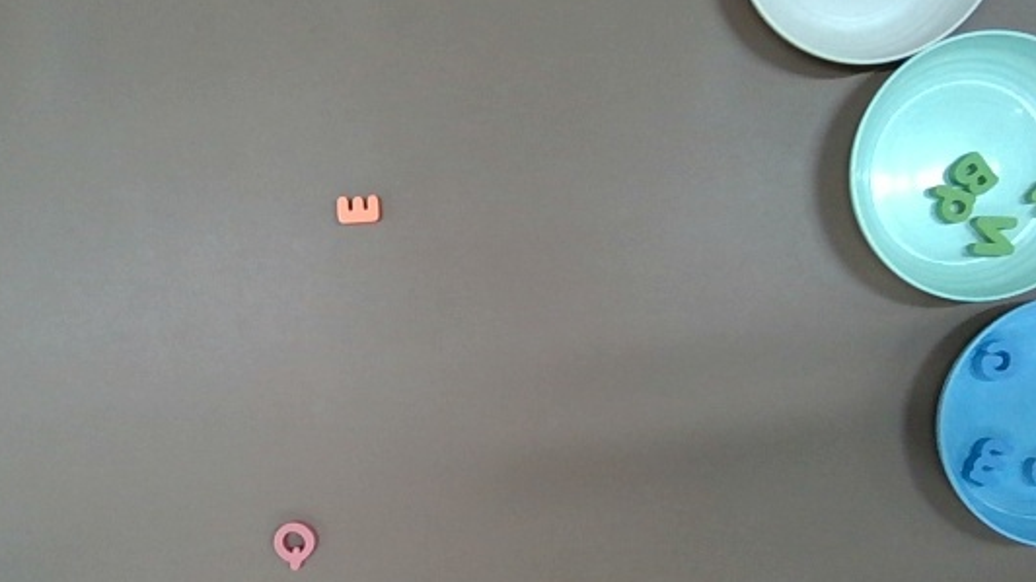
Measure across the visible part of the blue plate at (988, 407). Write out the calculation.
Actual size ≈ 15.3 cm
Opposite edges: (987, 327), (987, 524)
Size in pixels = 524 − 327 = 197 px
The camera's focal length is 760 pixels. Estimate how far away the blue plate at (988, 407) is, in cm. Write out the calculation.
Depth = focal length × actual size / size in pixels = 760 × 15.3 / 197 = 59.0 cm
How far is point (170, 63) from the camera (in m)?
0.58
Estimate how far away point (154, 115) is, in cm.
58.8
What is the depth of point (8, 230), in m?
0.60
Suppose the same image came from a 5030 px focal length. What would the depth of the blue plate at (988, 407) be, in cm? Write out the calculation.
Depth = focal length × actual size / size in pixels = 5030 × 15.3 / 197 = 390.7 cm
